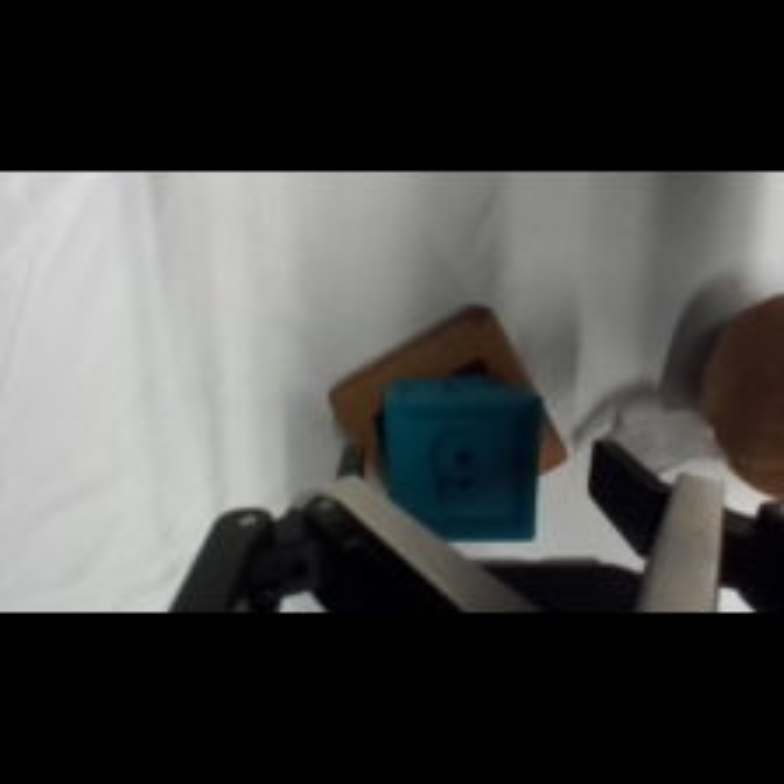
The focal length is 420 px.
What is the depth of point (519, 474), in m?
0.168
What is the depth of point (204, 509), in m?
0.251
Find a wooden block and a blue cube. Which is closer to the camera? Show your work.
Wooden block: at (470, 341), depth ≈ 19.5 cm
Blue cube: at (460, 449), depth ≈ 16.7 cm
Comparison: 16.7 < 19.5
Answer: blue cube
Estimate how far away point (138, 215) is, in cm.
22.1
